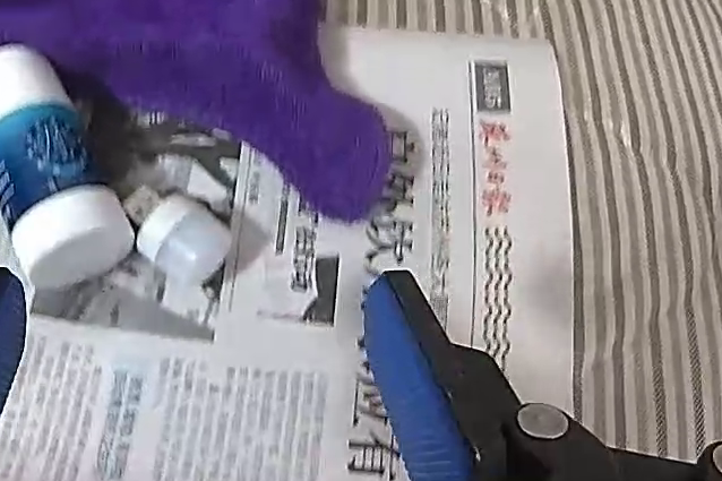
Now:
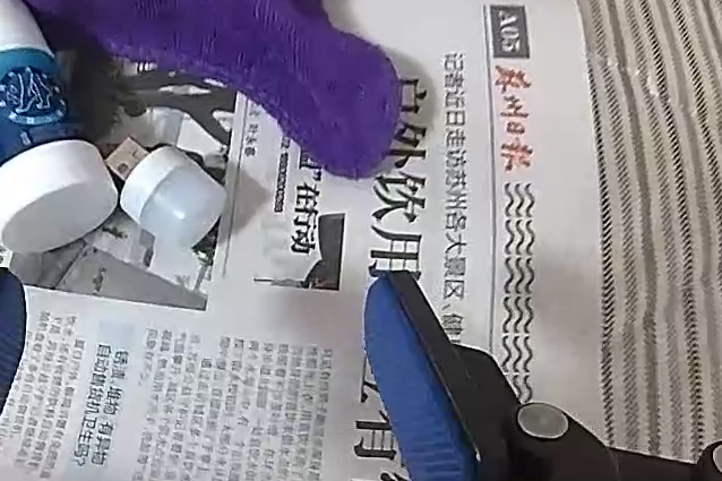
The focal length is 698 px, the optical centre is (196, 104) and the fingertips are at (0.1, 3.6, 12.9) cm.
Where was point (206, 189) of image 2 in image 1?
[214, 233]
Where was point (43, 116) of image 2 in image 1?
[67, 164]
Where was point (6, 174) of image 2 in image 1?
[32, 218]
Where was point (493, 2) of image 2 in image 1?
[478, 60]
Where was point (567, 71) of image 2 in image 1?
[546, 125]
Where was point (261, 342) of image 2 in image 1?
[264, 370]
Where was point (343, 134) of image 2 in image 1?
[339, 182]
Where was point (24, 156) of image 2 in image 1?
[48, 201]
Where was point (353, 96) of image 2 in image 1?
[348, 147]
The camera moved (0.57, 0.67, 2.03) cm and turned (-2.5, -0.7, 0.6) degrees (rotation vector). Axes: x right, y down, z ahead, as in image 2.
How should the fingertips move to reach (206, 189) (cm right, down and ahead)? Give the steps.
Same point in image 1: (214, 233)
Lens distortion: small
With the camera's turn undone = (214, 233) rotated by (2.5, 0.7, -0.6) degrees = (224, 202)
Parallax in x = 224 − 206 = 18 px
Pixels from centre = 224 − 196 = 28 px
Depth = (focal length × move right − pixels from centre × move ahead) ÷ parallax = (698 × 0.57 − 28 × 2.03) ÷ 18 = (397.86 − 56.84) ÷ 18 = 341.02 ÷ 18 = 18.9 cm
Right of the camera = (x − centre x) × depth ÷ focal length = (206 − 196) × 18.9 ÷ 698 = 0.3 cm
Down from the camera = (y − centre y) × depth ÷ focal length = (189 − 104) × 18.9 ÷ 698 = 2.3 cm
Offset = (right, down, depth) − fingertips = (0.3, 2.3, 18.9) − (0.1, 3.6, 12.9) = (0.2, -1.3, 6.0) cm
If I closed now, would that point be between the fingertips? no
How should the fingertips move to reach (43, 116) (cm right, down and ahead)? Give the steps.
Same point in image 1: (67, 164)
Lens distortion: small
With the camera's turn undone = (67, 164) rotated by (2.5, 0.7, -0.6) degrees = (77, 135)
Parallax in x = 77 − 43 = 34 px
Pixels from centre = 77 − 196 = -119 px
Depth = (focal length × move right − pixels from centre × move ahead) ÷ parallax = (698 × 0.57 − (-119) × 2.03) ÷ 34 = (397.86 − (-241.57)) ÷ 34 = 639.43 ÷ 34 = 18.8 cm
Right of the camera = (x − centre x) × depth ÷ focal length = (43 − 196) × 18.8 ÷ 698 = -4.1 cm
Down from the camera = (y − centre y) × depth ÷ focal length = (116 − 104) × 18.8 ÷ 698 = 0.3 cm
Offset = (right, down, depth) − fingertips = (-4.1, 0.3, 18.8) − (0.1, 3.6, 12.9) = (-4.2, -3.3, 5.9) cm
If I closed now, would that point be between the fingertips? no
